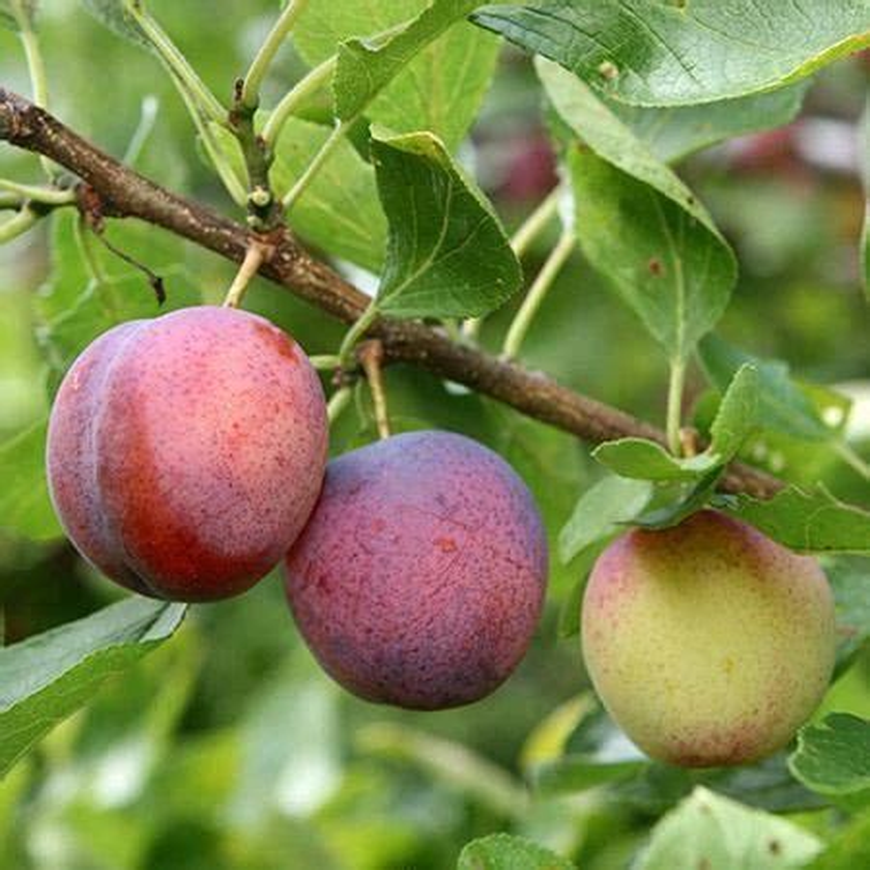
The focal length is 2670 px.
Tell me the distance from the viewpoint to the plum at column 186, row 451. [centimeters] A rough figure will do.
37 cm.
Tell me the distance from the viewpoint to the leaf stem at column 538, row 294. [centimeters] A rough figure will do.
47 cm.
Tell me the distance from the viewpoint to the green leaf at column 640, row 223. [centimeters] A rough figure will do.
45 cm.
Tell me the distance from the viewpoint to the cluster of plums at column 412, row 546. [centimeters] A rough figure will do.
40 cm.
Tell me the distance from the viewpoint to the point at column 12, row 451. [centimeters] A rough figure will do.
46 cm.
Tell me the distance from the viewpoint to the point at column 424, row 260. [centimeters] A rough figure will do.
41 cm.
